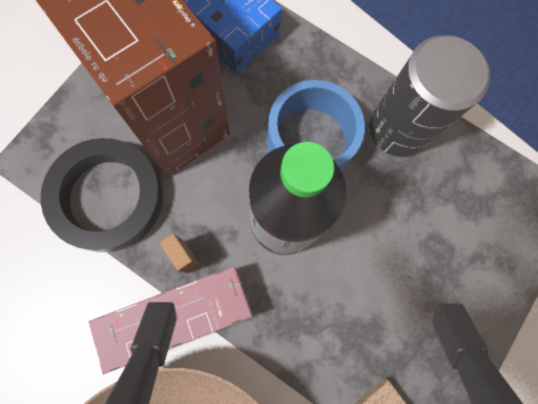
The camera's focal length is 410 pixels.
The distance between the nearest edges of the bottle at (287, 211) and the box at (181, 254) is 6 cm.
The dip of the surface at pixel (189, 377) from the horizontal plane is 58°.
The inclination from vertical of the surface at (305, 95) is 0°.
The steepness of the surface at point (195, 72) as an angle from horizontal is 90°.
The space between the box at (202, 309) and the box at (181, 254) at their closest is 1 cm.
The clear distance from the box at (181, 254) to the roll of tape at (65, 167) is 3 cm.
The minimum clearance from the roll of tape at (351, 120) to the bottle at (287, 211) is 1 cm.
